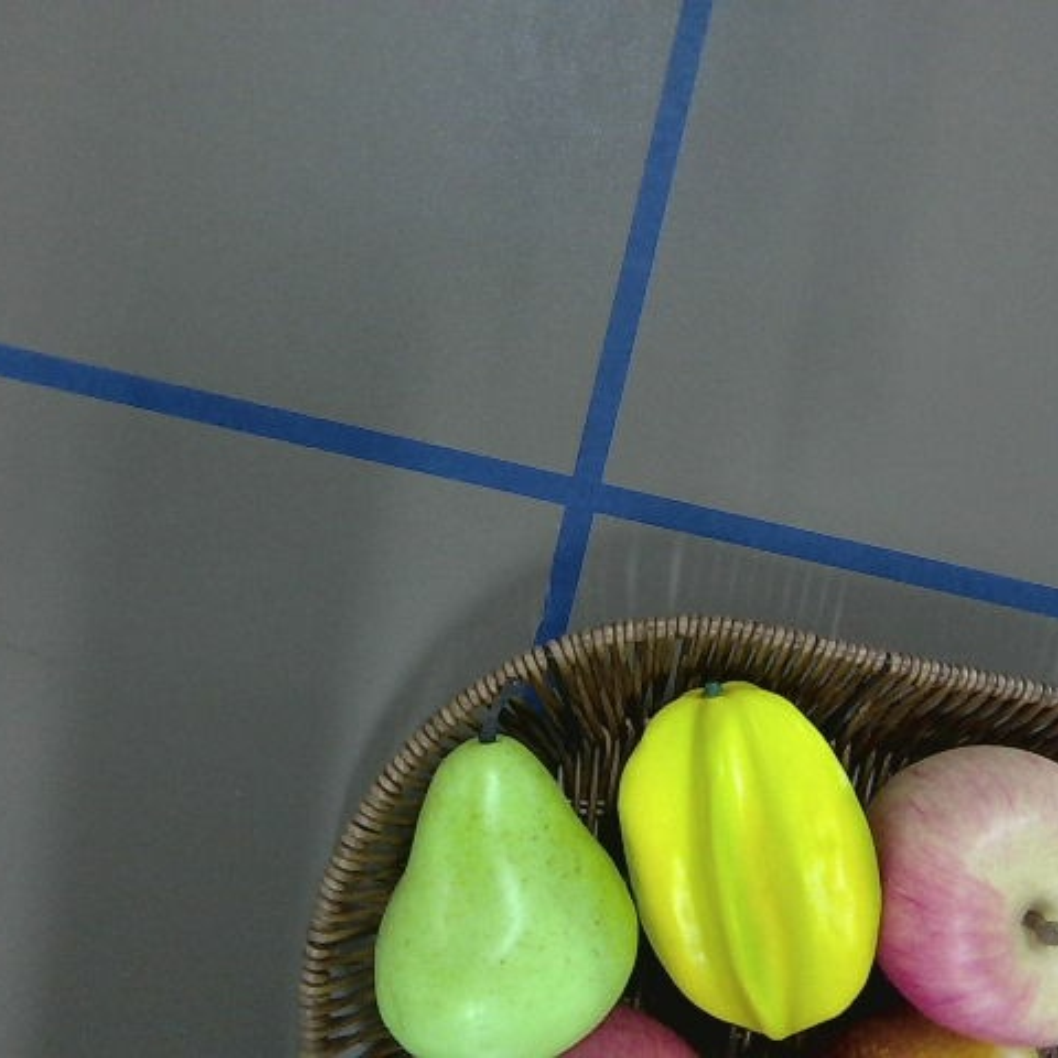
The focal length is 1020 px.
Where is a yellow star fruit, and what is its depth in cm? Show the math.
Pixel: (748, 860)
Endpoints: (637, 910), (862, 809)
Apparent span = √((862 - 637)² + (910 - 809)²) = 247 px
True span ≈ 7.1 cm
Distance = focal length · true span / apparent span = 1020 · 7.1 / 247 = 29.3 cm
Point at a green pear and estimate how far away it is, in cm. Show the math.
Pixel: (503, 918)
Endpoints: (391, 897), (629, 897)
Apparent span = 629 - 391 = 238 px
True span ≈ 6.7 cm
Distance = focal length · true span / apparent span = 1020 · 6.7 / 238 = 28.7 cm
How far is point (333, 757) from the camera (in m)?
0.338
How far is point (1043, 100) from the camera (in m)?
0.350
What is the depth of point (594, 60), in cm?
33.8
